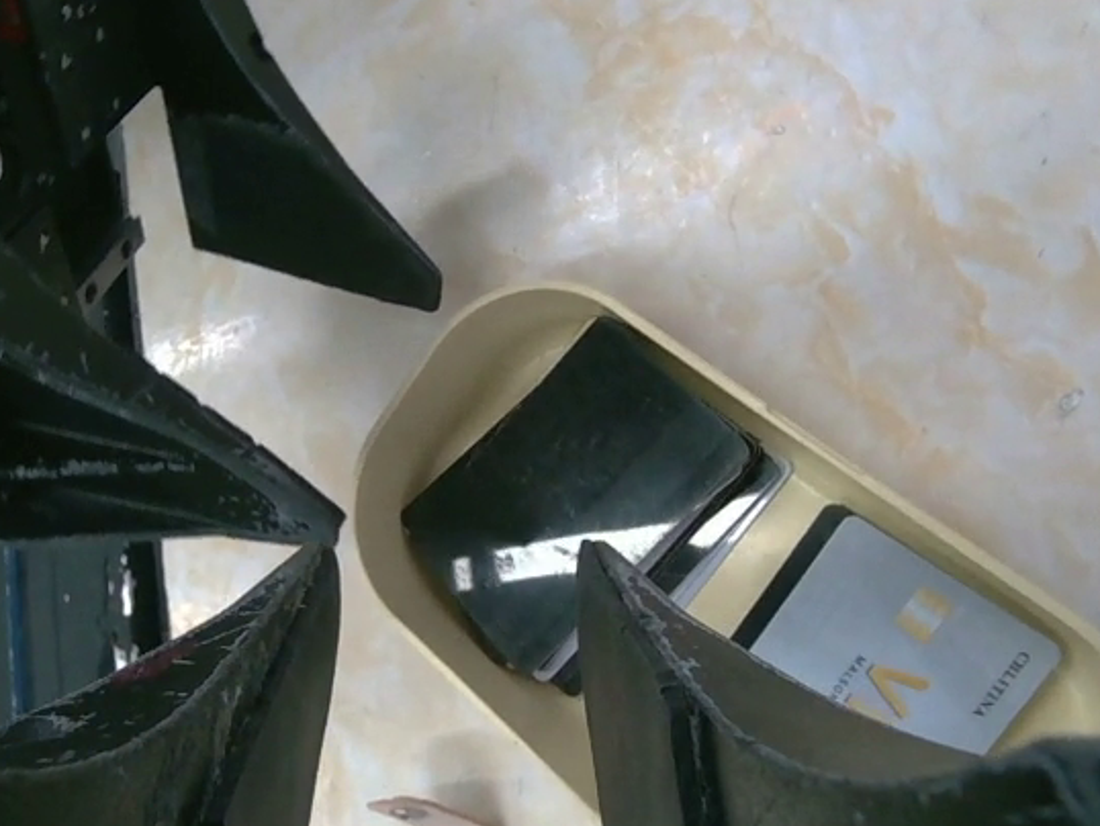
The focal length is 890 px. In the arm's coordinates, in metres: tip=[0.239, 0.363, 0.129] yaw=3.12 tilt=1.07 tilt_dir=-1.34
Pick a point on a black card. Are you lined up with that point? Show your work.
Black card: at (610, 456)
Going straight down, the gripper lands at: (627, 563)
Gap right in the picture ≈ 0.001 m
Gap up in the picture ≈ 0.028 m
Picture right, in the arm's axes = (cos(yaw), sin(yaw)) = (cos(3.12), sin(3.12)) = (-1.000, 0.022)
Picture up, in the arm's axes = (-sin(yaw), cos(yaw)) = (-0.022, -1.000)
Move = gap right × picture right + gap up × picture up = 0.001 × (-1.000, 0.022) + 0.028 × (-0.022, -1.000) = (-0.002, -0.028) m
Goal = tip + move = (0.239, 0.363) + (-0.002, -0.028) = (0.237, 0.335) m
Distance to move = √((-0.002)² + (-0.028)²) = 0.028 m
Lined up (within 0.02 m)? 0.028 ≥ 0.02, so no
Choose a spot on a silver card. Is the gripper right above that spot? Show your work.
Silver card: at (886, 634)
Going straight down, the gripper lands at: (627, 563)
Gap right in the picture ≈ 0.066 m
Gap up in the picture ≈ -0.017 m
Picture right, in the arm's axes = (cos(yaw), sin(yaw)) = (cos(3.12), sin(3.12)) = (-1.000, 0.022)
Picture up, in the arm's axes = (-sin(yaw), cos(yaw)) = (-0.022, -1.000)
Move = gap right × picture right + gap up × picture up = 0.066 × (-1.000, 0.022) + (-0.017) × (-0.022, -1.000) = (-0.066, 0.018) m
Goal = tip + move = (0.239, 0.363) + (-0.066, 0.018) = (0.173, 0.381) m
Distance to move = √((-0.066)² + 0.018²) = 0.068 m
Lined up (within 0.02 m)? 0.068 ≥ 0.02, so no
